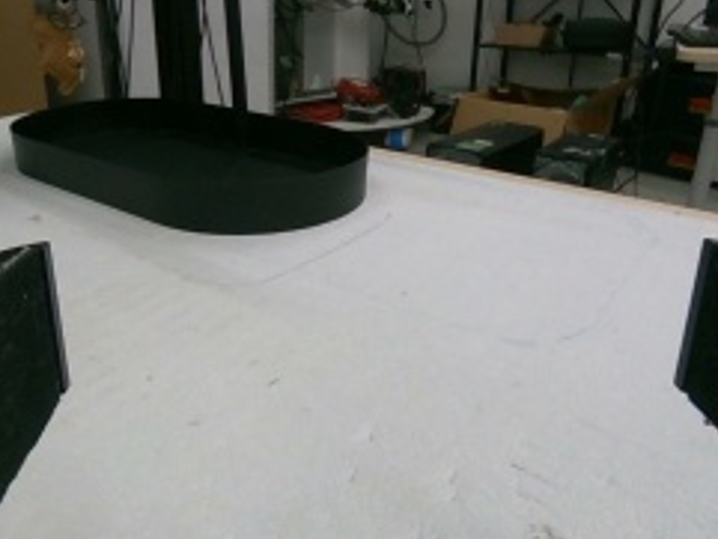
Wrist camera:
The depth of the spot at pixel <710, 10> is 156.9 cm.
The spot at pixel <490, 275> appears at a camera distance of 31.4 cm.
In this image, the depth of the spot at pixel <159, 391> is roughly 22.1 cm.
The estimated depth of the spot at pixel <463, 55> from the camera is 332.5 cm.
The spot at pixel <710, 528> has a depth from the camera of 17.8 cm.
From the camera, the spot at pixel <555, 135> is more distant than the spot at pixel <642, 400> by 218.2 cm.
